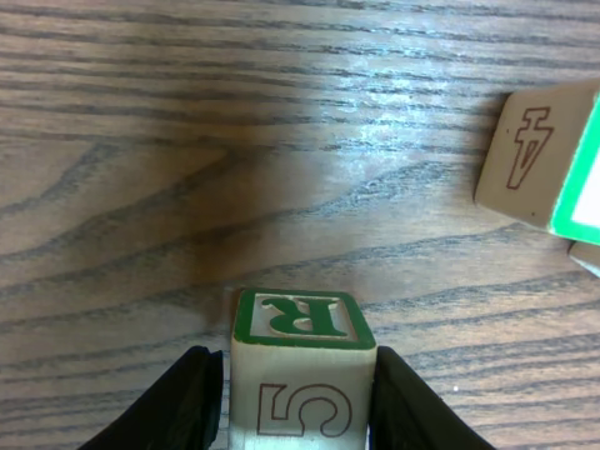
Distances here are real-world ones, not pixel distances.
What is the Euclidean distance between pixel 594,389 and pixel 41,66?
The Euclidean distance from pixel 594,389 to pixel 41,66 measures 17.6 centimeters.

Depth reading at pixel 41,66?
The depth of pixel 41,66 is 9.6 centimeters.

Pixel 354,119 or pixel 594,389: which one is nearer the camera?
Comparing how far pixel 354,119 and pixel 594,389 are from the camera, the nearer is pixel 354,119.

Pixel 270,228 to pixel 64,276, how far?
Pixel 270,228 and pixel 64,276 are 5.8 centimeters apart.

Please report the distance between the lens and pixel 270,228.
The z-distance from the camera to pixel 270,228 is 10.7 centimeters.

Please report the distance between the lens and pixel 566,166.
From the lens, pixel 566,166 is about 7.7 centimeters away.

